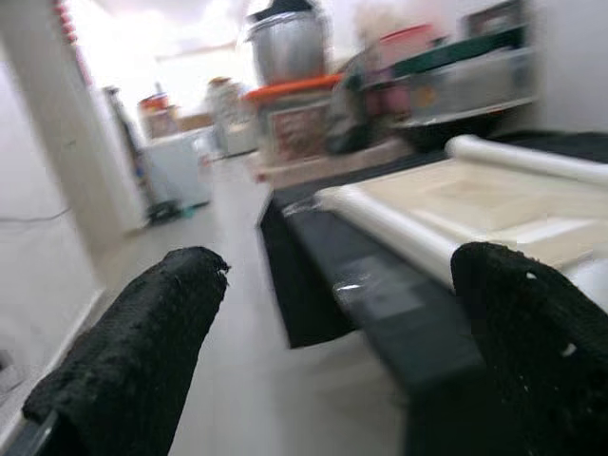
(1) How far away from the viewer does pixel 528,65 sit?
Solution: Looks like 1113 millimetres.
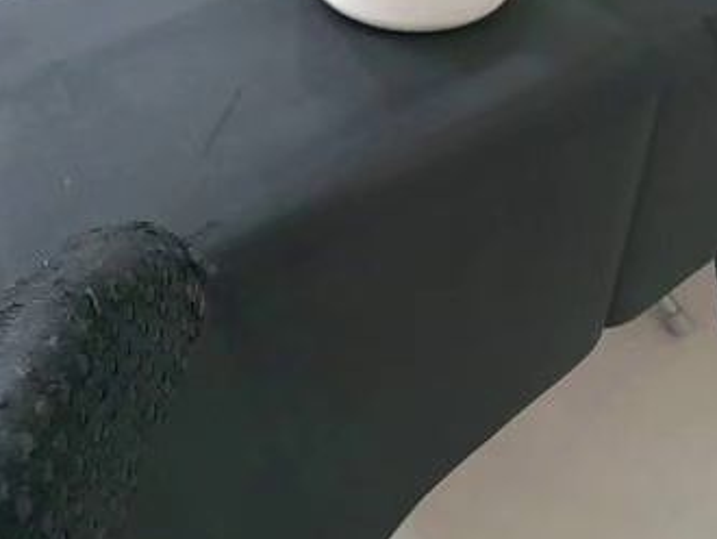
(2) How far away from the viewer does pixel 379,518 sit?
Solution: Looks like 243 millimetres.
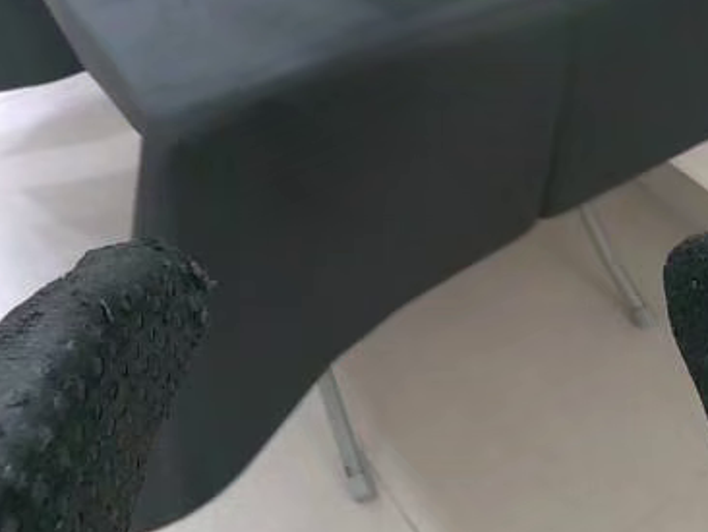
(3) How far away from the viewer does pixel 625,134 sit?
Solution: Looks like 396 millimetres.
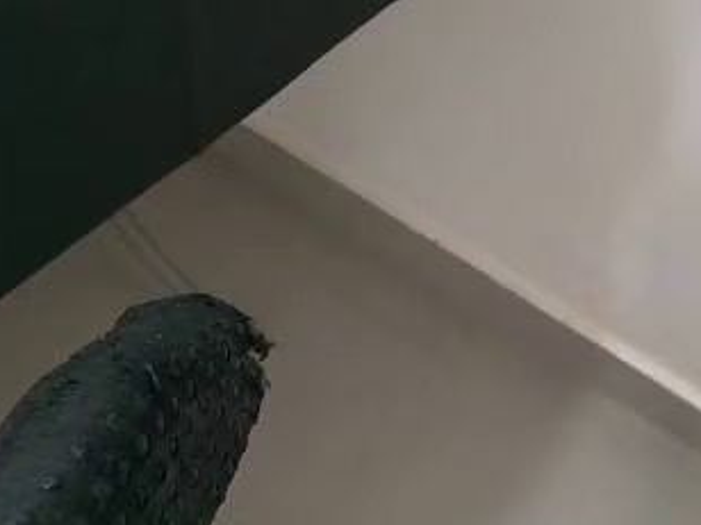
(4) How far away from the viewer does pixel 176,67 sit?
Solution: Looks like 328 millimetres.
